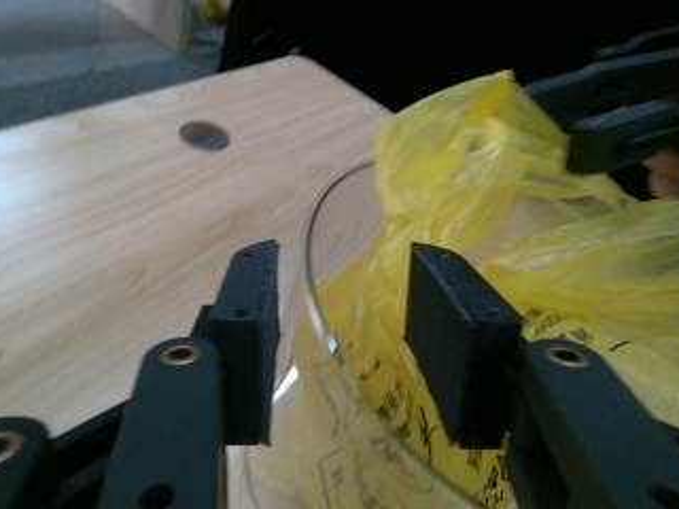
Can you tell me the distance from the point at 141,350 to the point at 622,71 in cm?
30.3

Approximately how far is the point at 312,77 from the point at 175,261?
1.209 feet

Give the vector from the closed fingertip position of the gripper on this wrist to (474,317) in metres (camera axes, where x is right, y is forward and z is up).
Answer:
(0.021, -0.037, -0.003)

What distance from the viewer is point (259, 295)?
0.267ft

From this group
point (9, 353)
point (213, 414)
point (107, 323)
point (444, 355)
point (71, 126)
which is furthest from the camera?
point (71, 126)

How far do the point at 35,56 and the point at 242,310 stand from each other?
1927 mm

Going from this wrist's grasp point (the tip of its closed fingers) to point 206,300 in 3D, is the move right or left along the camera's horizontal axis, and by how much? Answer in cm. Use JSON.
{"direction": "left", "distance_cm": 9.3}

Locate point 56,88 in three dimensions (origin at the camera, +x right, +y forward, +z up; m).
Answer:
(-0.937, 1.447, 0.552)

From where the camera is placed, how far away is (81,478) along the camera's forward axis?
0.059 metres

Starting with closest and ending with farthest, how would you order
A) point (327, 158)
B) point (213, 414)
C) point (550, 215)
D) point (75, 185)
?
point (213, 414) → point (550, 215) → point (75, 185) → point (327, 158)

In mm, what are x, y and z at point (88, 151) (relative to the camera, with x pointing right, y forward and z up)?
(-213, 374, 87)

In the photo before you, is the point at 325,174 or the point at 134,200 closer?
the point at 134,200

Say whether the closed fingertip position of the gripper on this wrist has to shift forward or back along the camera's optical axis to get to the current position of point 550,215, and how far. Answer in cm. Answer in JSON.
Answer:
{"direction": "forward", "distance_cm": 10.1}

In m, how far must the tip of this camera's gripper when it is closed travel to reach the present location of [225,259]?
0.245

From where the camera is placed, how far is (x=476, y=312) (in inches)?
3.07

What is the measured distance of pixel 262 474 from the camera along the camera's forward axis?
24.8 cm

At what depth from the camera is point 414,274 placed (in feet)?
0.348

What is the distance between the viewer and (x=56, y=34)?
165.7 cm

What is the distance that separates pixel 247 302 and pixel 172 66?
196.1cm

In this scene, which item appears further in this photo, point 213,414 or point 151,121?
point 151,121

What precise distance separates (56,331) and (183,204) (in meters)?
0.144

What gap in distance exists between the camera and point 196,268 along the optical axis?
328 mm

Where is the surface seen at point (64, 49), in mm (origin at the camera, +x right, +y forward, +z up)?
(-1013, 1613, 756)

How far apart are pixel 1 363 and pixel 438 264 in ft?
0.846

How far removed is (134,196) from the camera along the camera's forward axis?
35.7 cm

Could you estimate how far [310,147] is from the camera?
48.5 centimetres

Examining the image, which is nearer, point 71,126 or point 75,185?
point 75,185
